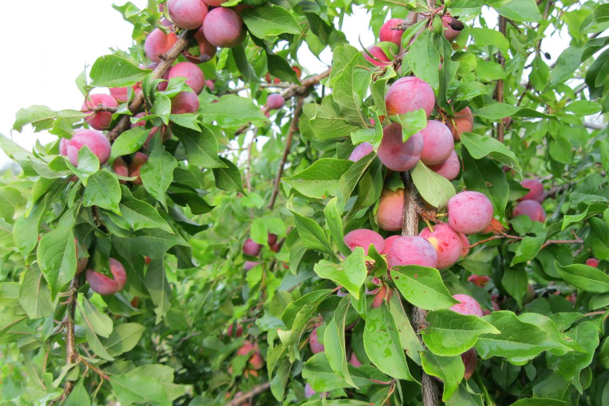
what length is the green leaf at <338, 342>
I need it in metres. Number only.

0.07

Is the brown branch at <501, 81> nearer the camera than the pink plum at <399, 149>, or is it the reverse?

pink plum

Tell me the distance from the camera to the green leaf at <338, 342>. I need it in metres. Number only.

0.52

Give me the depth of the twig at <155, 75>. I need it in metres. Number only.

0.67

